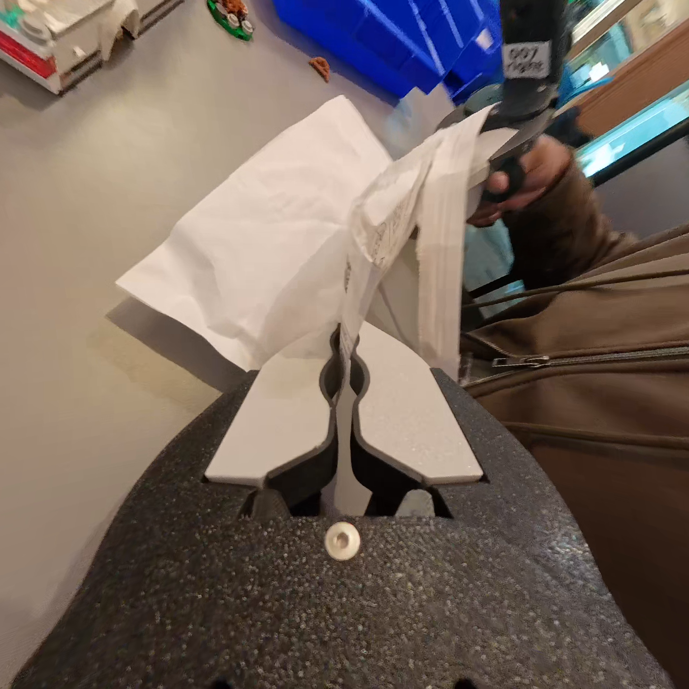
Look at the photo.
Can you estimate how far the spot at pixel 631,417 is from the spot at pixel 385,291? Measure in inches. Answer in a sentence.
Measured in 3D, the distance from the spot at pixel 385,291 to the spot at pixel 631,417 is 6.5 in.

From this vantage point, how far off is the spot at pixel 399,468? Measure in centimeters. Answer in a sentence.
The depth of the spot at pixel 399,468 is 6.5 cm.

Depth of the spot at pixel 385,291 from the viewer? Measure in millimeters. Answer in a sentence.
Looking through the camera, the spot at pixel 385,291 is about 231 mm away.

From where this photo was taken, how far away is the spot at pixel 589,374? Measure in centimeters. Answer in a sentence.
Measured from the camera, the spot at pixel 589,374 is 18.3 cm away.

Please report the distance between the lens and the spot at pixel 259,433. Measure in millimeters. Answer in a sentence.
The spot at pixel 259,433 is at a depth of 73 mm.

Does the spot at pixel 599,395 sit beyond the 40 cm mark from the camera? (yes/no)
no

